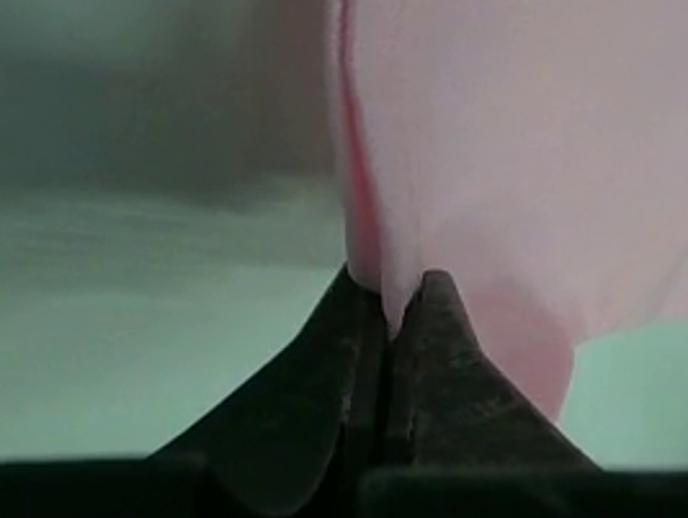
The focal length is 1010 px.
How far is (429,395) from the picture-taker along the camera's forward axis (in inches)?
3.66

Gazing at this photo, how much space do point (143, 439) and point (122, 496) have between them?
15.9cm

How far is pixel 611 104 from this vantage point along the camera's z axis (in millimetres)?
178

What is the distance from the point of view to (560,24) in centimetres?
15.3

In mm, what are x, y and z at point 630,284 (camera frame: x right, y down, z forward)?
(70, 6, 242)

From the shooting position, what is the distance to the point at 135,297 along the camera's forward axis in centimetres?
15.7

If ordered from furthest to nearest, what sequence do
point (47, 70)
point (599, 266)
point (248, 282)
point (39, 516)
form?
point (599, 266) > point (248, 282) > point (47, 70) > point (39, 516)

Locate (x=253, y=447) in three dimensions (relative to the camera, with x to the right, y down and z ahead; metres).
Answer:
(-0.007, 0.015, 0.082)

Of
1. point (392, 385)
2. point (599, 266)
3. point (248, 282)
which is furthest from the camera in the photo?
point (599, 266)

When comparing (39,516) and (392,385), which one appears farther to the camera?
(392,385)

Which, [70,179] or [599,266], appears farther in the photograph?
[599,266]

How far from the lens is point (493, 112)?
16.2 centimetres

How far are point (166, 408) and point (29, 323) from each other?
42 mm

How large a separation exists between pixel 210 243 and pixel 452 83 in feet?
0.14

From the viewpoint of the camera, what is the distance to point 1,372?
0.16 metres

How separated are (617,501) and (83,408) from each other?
15.1 cm

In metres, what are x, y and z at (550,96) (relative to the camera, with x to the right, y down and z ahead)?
(0.035, -0.027, 0.166)

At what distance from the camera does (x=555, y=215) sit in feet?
0.65

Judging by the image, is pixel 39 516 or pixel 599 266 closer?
pixel 39 516

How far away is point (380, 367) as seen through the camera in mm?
102

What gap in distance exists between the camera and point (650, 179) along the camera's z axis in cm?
20.6

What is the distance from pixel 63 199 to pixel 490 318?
10.0cm

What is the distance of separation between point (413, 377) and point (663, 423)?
0.28 m
